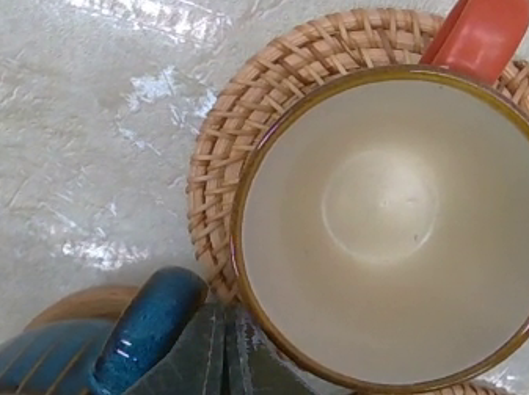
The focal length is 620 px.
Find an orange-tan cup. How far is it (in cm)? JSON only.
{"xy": [402, 235], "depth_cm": 16.7}
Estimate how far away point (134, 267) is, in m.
0.20
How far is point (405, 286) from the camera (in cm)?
15.5
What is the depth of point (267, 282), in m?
0.13
